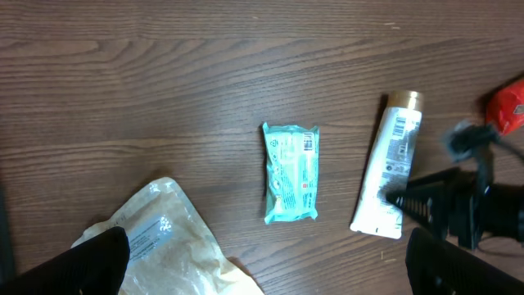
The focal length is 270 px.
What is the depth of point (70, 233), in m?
0.32
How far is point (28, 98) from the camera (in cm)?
30.7
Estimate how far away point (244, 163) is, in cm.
36.1
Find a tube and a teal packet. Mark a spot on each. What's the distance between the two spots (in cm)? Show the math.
Tube: at (377, 218), depth: about 38.1 cm
Teal packet: at (291, 142), depth: about 34.8 cm
Offset in the image plane: about 16.7 cm
Depth offset = 38.1 - 34.8 = 3.3 cm
Distance = sqrt(offset in the image plane^2 + depth offset^2) = sqrt(16.7^2 + 3.3^2) = 17.0 cm
